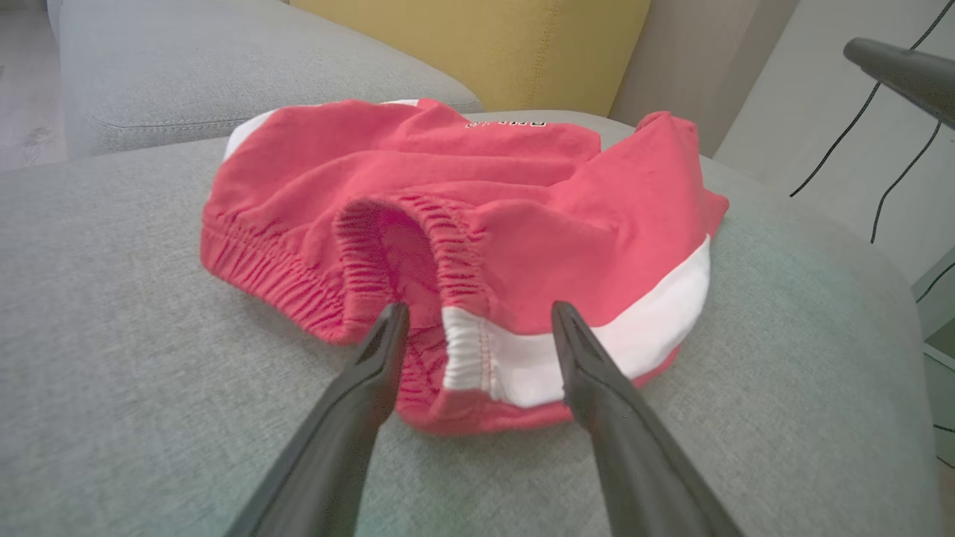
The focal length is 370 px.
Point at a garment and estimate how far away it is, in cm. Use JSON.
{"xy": [389, 202], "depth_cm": 10.7}
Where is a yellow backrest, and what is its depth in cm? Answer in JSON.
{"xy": [535, 53], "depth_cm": 60.7}
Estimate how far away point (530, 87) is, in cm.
63.9
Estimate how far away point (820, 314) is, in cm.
22.6
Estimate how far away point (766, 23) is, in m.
0.655
